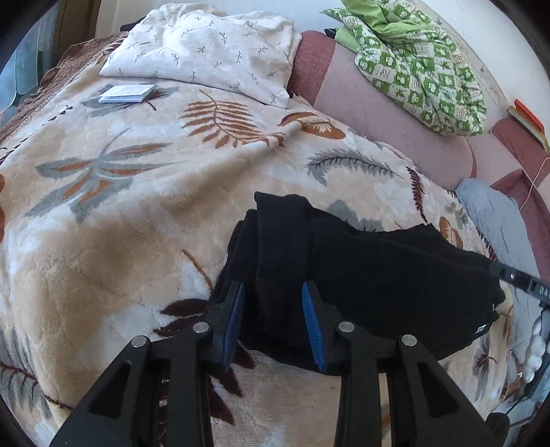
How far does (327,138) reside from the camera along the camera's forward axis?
1.105 feet

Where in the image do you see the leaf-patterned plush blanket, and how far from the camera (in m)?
(138, 206), 0.112 m

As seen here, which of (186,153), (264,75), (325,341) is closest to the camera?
(325,341)

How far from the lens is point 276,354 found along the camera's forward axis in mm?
111

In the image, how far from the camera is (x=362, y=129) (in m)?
0.457

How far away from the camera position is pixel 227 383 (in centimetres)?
9.5

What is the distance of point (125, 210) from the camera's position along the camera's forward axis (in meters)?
0.105

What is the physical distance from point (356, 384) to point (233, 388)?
8.0 cm

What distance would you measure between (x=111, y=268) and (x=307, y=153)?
262 millimetres

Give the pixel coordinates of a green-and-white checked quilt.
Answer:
[423, 69]

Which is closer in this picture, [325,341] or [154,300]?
[325,341]

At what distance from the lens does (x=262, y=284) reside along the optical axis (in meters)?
0.115

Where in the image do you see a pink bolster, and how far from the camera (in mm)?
(378,113), 422 mm

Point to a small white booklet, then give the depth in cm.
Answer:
(125,94), 20.8 cm

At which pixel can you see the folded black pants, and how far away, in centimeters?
(371, 282), 13.4 centimeters

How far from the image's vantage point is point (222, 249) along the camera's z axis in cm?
14.7

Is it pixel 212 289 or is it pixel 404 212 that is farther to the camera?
pixel 404 212

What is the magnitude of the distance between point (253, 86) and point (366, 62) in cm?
27.0

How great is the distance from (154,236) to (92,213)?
1.80 inches

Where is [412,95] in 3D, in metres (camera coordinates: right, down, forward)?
(0.327, -0.321, 0.341)

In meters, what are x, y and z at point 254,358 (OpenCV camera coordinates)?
(-0.012, 0.077, 0.110)

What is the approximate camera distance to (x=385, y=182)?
1.055ft
